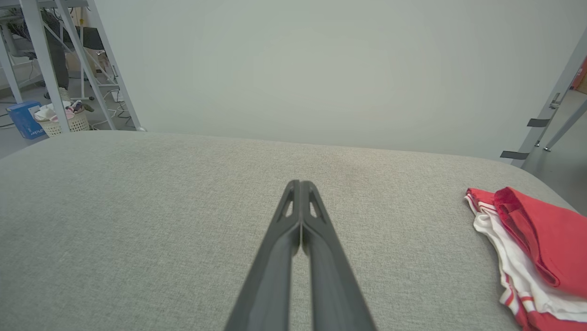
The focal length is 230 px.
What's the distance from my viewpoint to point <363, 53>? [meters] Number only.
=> 0.537
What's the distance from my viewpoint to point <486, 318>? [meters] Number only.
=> 0.192
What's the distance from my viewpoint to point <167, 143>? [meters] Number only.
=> 0.470
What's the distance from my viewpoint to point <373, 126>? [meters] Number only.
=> 0.627
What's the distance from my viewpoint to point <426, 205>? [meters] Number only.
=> 0.310
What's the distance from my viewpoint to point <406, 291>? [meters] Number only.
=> 0.213
